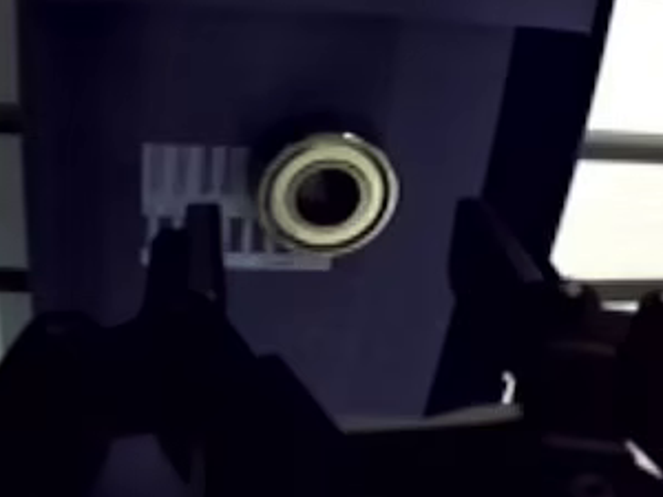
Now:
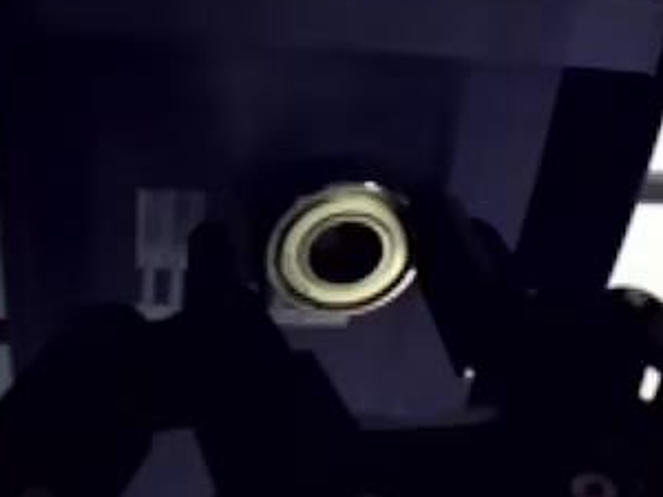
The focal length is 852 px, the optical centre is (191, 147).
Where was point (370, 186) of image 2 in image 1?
[348, 136]
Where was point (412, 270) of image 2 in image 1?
[387, 212]
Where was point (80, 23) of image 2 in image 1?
out of view
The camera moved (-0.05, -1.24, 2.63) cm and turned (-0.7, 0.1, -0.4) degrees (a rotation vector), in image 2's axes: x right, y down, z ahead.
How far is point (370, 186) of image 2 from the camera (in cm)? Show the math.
In image 1: (348, 136)
Lens distortion: small
Without the rotation = (348, 136) rotated by (0.7, -0.1, 0.4) degrees = (347, 127)
Shift in y = 127 - 186 = -59 px
Pixels from centre = 127 - 147 = -20 px
Depth = (focal length * move down - pixels from centre * move ahead) / shift = (852 * (-1.24) - (-20) * 2.63) / (-59) = (-1056.48 - (-52.6)) / (-59) = -1003.88 / (-59) = 17.0 cm
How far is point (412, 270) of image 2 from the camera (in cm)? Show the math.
In image 1: (387, 212)
Lens distortion: too large to triangulate
Depth: about 17.8 cm
